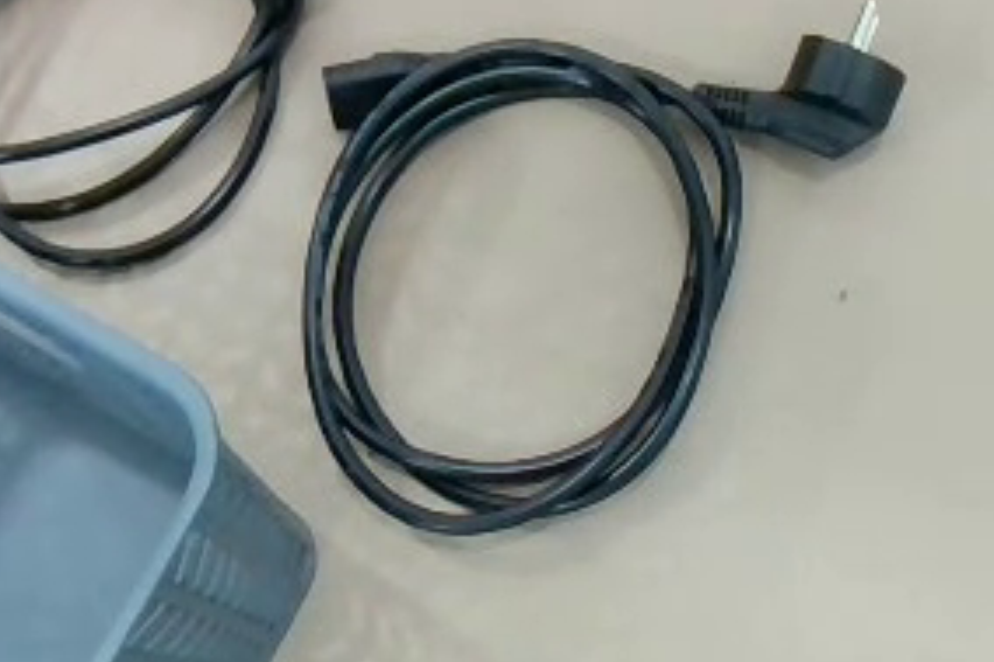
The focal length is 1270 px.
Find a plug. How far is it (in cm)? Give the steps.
Location: (834, 99)
Edges: (793, 60), (839, 154)
Apparent span = sqrt((839 - 793)**2 + (154 - 60)**2) = 105 px
Actual span ~ 3.4 cm
Distance = focal length * actual span / apparent span = 1270 * 3.4 / 105 = 41.1 cm
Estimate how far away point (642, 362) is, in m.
0.400
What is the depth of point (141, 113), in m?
0.420
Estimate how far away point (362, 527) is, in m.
0.399
